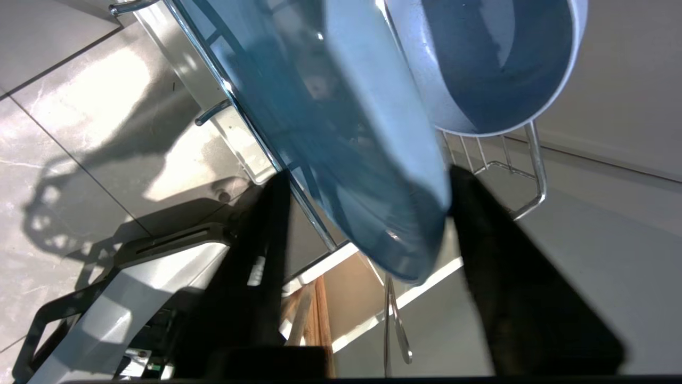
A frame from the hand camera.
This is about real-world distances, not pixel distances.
* **distance between the spot at x=81, y=219 and the spot at x=204, y=201:** 25.7 cm
* **distant one of the spot at x=204, y=201, the spot at x=135, y=313:** The spot at x=204, y=201
* **estimated 3D distance, the spot at x=54, y=337 to the spot at x=135, y=313:** 14.3 cm
* **the spot at x=37, y=80 vs the spot at x=81, y=219 nearer camera:** The spot at x=37, y=80
* **real distance the spot at x=37, y=80 to the spot at x=156, y=145:** 22.6 cm
* **which nearer the spot at x=54, y=337 or the spot at x=156, y=145:** The spot at x=54, y=337
